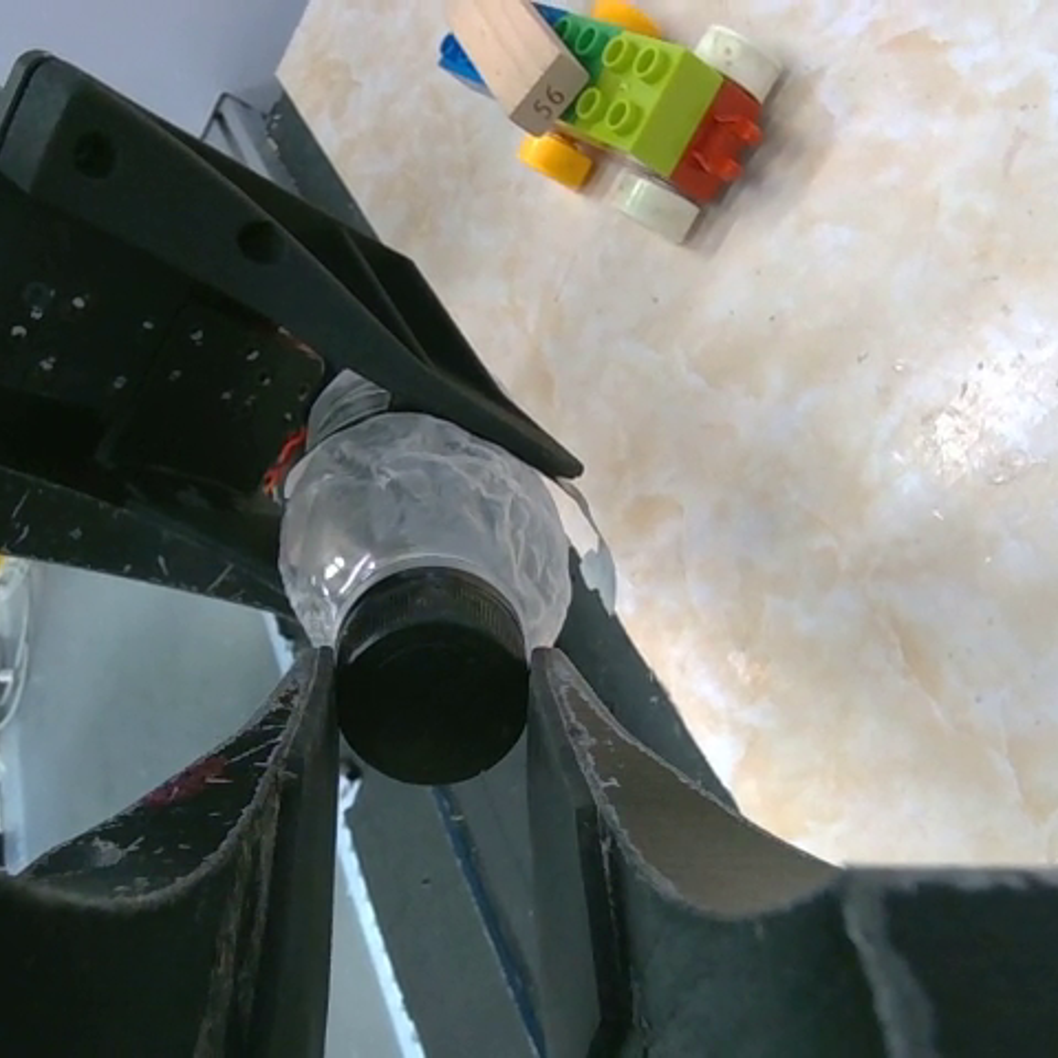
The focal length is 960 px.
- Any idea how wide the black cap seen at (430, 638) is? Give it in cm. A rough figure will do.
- 3 centimetres
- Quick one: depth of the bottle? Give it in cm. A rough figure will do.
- 16 centimetres
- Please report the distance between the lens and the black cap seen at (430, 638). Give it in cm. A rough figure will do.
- 13 centimetres
